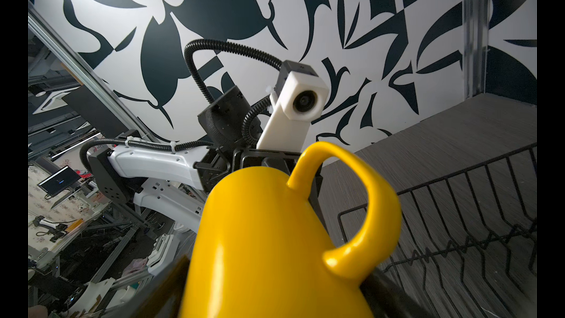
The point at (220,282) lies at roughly 62 millimeters from the camera.
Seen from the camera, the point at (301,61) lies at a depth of 537 millimeters.
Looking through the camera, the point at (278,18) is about 486 millimeters away.
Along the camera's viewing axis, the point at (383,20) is 483 millimeters out.
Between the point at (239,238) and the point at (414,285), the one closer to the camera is the point at (239,238).
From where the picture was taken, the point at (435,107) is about 593 millimeters away.
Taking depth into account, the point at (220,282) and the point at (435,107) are 803 millimeters apart.
